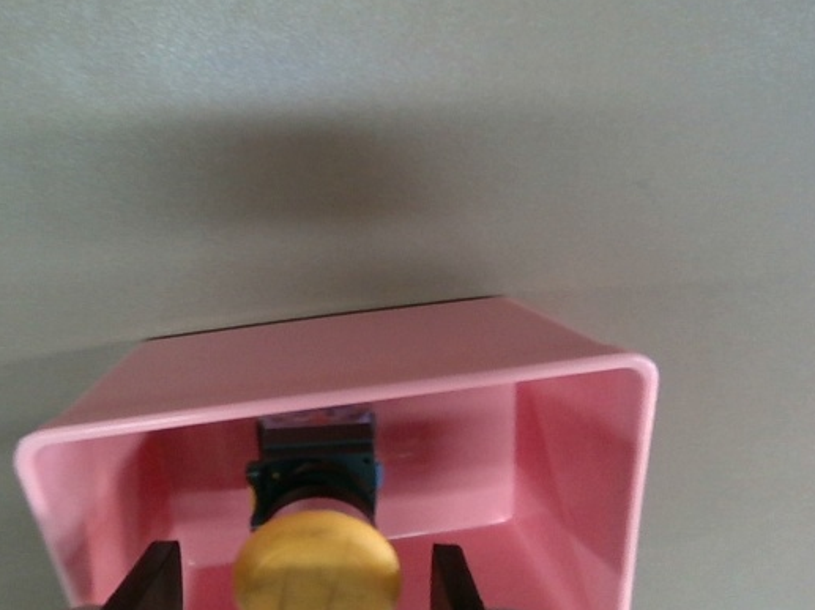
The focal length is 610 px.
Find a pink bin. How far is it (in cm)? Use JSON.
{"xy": [516, 420], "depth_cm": 21.8}
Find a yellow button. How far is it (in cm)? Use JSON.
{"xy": [317, 572], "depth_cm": 13.5}
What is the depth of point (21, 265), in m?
0.182
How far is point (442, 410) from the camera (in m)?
0.215
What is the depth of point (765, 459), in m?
0.242
